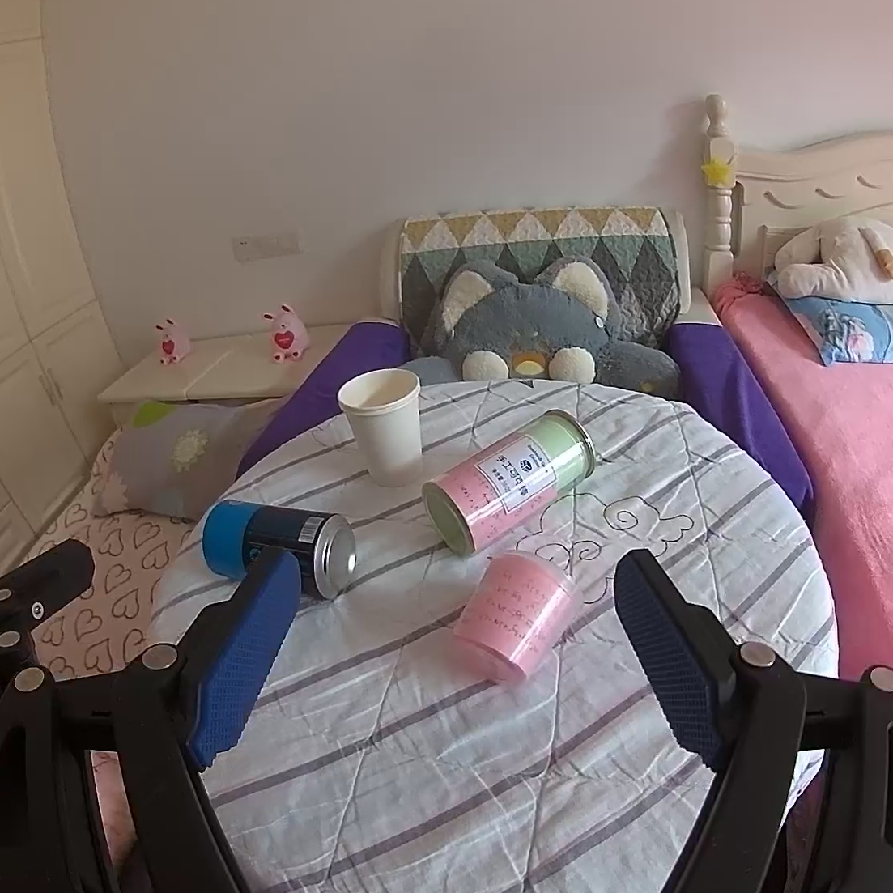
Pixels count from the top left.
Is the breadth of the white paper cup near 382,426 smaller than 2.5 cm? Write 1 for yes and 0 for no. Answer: 0
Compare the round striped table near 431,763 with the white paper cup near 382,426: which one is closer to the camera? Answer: round striped table
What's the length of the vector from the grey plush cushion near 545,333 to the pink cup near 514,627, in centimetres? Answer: 79.9
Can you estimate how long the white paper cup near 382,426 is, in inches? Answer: 4.2
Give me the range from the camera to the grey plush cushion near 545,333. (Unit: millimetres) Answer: 989
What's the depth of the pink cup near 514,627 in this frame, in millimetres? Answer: 264
